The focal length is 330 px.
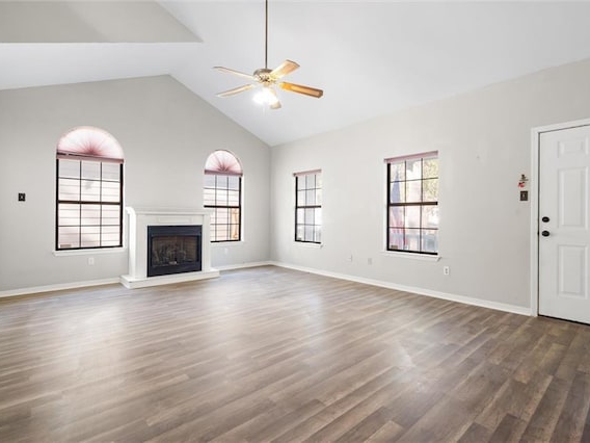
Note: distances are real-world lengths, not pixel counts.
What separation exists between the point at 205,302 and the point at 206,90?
13.2 feet

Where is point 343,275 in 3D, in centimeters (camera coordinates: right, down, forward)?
(91, 99, 599)

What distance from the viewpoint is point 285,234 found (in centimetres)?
736

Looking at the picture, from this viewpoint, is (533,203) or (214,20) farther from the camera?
(214,20)

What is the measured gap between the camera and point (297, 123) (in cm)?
639

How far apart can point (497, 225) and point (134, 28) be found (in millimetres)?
5225

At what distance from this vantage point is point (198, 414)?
75.7 inches

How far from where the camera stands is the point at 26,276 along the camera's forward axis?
495cm

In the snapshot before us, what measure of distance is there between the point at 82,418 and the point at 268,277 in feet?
14.1

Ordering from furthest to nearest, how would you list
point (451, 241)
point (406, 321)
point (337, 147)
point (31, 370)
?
point (337, 147)
point (451, 241)
point (406, 321)
point (31, 370)

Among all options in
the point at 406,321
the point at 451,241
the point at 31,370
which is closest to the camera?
the point at 31,370

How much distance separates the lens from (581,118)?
334cm

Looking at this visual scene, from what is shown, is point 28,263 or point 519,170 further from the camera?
point 28,263

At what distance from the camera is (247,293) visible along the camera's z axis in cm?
487

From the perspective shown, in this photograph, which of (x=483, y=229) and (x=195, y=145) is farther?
(x=195, y=145)

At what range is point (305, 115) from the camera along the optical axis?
606 cm

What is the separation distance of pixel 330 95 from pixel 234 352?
4119mm

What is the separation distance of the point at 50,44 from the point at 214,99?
9.77 feet

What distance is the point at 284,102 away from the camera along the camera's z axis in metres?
5.87

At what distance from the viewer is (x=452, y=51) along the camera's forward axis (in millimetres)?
3685

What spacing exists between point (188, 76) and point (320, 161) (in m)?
2.87

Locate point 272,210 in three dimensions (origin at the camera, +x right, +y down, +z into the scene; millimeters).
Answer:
(-510, -257, 7692)

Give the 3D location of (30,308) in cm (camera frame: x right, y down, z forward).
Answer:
(-325, 107, 417)
